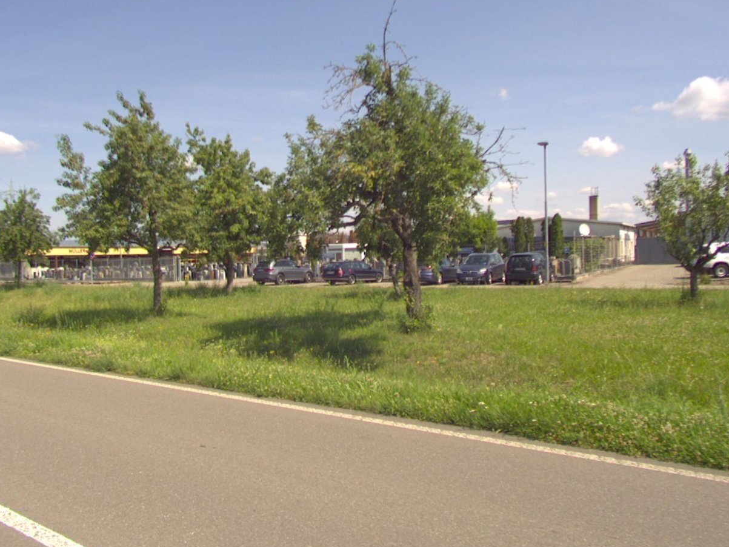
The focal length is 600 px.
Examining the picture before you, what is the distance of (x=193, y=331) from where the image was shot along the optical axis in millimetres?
13609

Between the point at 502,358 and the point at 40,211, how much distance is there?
99.8 ft

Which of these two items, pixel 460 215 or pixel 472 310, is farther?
pixel 472 310

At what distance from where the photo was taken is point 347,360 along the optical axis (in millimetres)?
10447

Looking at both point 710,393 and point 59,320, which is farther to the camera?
point 59,320

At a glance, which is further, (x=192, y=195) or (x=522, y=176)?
(x=192, y=195)

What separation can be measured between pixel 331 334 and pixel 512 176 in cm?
433

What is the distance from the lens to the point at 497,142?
437 inches

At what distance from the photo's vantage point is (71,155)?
14555 mm

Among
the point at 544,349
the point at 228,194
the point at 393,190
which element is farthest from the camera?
the point at 228,194

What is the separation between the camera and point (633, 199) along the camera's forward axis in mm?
15831

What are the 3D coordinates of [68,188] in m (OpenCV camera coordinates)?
(-7.67, -2.15, 14.89)

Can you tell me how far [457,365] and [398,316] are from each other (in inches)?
206

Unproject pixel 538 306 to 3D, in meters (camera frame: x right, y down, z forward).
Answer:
(4.35, 0.81, 15.93)

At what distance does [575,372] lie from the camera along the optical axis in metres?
8.86

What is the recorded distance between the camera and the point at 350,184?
10.2m

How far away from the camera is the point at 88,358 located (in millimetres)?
9643

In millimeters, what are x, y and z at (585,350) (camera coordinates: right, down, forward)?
(3322, 1141, 9680)

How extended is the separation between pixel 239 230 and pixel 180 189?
260 inches

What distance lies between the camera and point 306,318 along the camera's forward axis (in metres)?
14.9

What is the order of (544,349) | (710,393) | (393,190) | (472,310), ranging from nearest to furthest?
(710,393) < (544,349) < (393,190) < (472,310)

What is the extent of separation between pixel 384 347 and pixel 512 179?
11.9 feet

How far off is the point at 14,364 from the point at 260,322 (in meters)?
5.61
